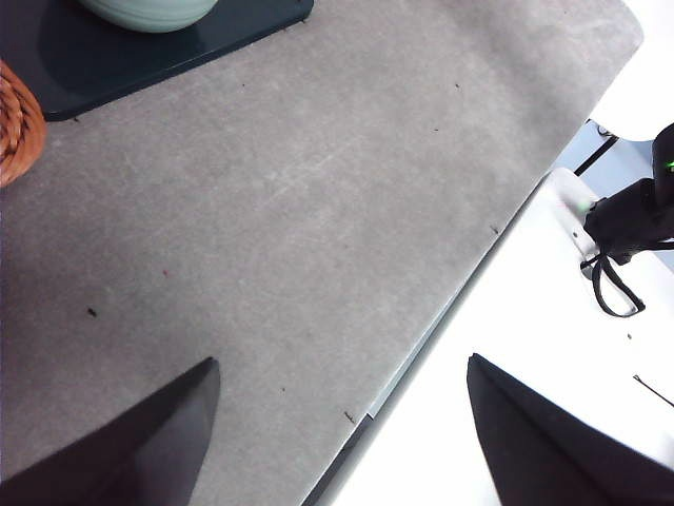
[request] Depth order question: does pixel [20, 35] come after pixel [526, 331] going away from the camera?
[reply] no
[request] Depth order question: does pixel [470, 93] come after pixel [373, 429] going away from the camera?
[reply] yes
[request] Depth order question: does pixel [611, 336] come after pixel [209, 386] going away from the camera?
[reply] yes
